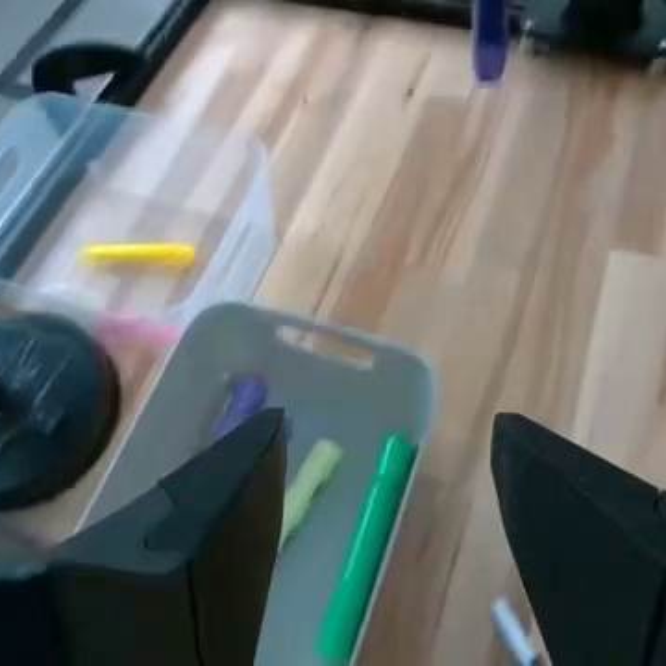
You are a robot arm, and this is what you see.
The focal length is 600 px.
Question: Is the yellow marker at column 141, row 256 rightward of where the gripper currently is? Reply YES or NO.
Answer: NO.

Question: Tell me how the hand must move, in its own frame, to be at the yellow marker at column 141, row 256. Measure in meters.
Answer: 0.159 left, 0.036 down, 0.330 forward

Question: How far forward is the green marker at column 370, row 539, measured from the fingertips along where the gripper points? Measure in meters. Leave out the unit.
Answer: 0.166

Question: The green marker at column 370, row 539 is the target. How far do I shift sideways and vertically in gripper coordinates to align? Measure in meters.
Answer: 0.002 right, 0.153 down

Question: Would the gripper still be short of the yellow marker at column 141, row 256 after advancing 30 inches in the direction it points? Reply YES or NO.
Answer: NO.

